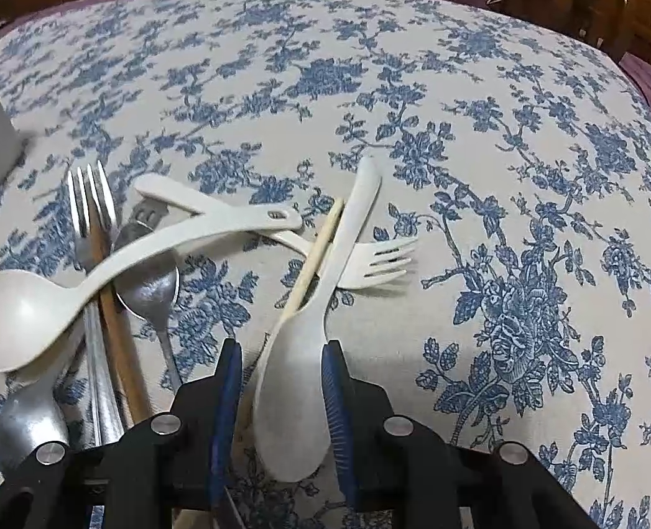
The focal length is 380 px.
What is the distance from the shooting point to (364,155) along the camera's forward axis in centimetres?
20.6

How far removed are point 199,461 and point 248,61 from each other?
0.962 feet

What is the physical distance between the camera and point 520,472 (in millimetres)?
63

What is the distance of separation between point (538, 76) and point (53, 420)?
42.8 cm

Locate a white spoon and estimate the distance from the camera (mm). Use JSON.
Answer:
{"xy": [290, 386], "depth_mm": 130}

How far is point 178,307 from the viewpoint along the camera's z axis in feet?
0.493

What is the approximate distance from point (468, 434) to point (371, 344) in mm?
51

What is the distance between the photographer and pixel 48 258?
16.2cm

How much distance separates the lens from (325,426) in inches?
4.87

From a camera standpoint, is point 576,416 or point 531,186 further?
point 531,186

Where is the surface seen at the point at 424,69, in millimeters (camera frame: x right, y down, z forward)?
(83, -154, 272)

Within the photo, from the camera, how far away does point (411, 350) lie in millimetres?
142

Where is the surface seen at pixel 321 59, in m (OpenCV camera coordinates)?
(0.000, -0.163, 0.275)

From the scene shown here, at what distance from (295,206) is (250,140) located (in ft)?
0.198

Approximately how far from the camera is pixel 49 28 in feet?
1.376

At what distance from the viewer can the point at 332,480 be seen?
0.114 m

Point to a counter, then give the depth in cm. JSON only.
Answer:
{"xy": [408, 101], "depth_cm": 24.1}

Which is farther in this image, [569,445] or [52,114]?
[52,114]

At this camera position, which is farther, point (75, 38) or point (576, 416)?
point (75, 38)
